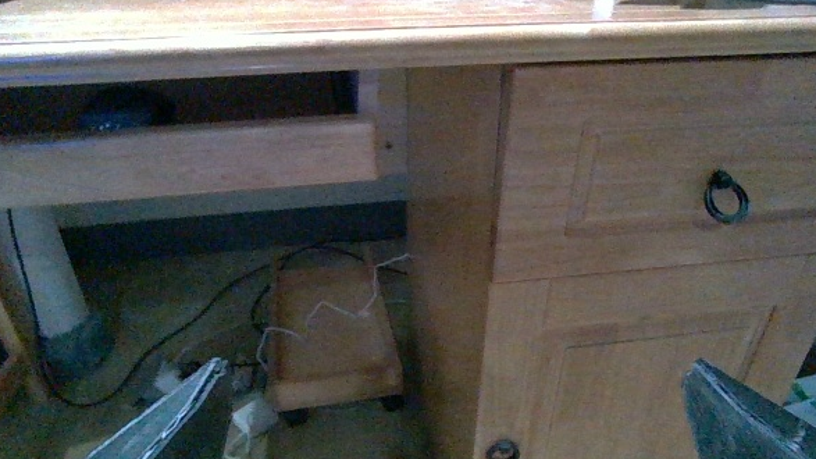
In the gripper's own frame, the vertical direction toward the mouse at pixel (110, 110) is down.
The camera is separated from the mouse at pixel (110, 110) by 15.3 inches.
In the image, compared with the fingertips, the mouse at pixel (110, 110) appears higher.
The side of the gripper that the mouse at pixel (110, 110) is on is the left.
